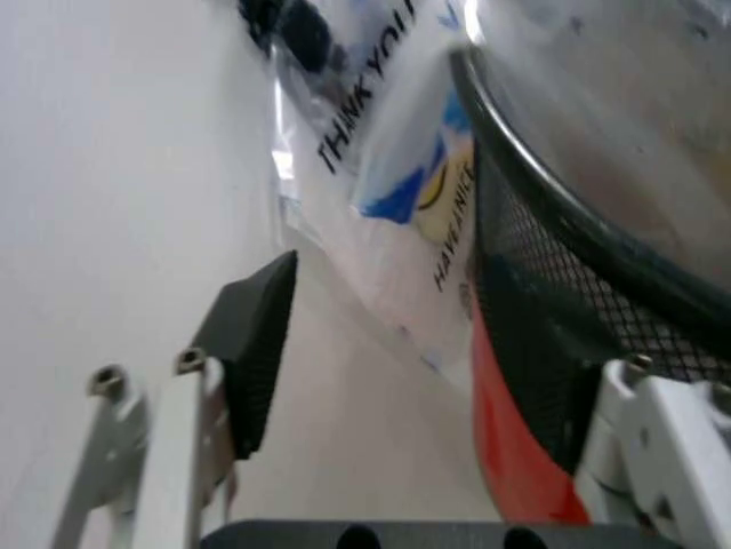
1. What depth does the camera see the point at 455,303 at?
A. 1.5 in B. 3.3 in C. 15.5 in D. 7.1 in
C
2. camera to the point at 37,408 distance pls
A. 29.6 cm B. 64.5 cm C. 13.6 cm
A
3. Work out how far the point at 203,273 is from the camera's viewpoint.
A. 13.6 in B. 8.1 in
A
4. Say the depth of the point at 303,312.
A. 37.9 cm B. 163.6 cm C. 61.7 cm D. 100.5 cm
A
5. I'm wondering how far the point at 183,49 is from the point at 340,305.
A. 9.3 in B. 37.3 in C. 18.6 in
A
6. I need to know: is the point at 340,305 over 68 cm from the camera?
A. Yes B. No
B
